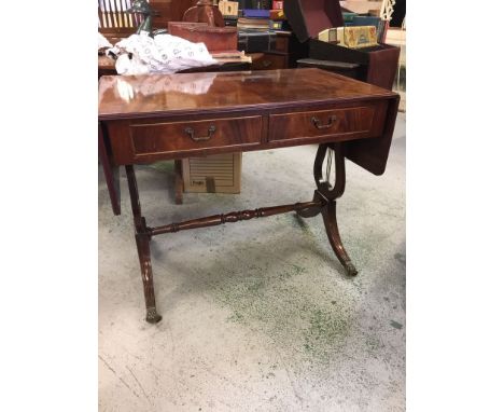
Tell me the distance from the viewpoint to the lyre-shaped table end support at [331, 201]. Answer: 1.94 m
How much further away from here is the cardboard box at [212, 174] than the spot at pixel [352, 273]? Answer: 0.53 m
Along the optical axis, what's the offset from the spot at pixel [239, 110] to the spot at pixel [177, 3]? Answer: 1.32 m
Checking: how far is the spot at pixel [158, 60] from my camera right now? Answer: 1.85 m
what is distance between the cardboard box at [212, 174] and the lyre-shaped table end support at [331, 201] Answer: 0.69 m
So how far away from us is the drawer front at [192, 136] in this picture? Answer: 1.31 m
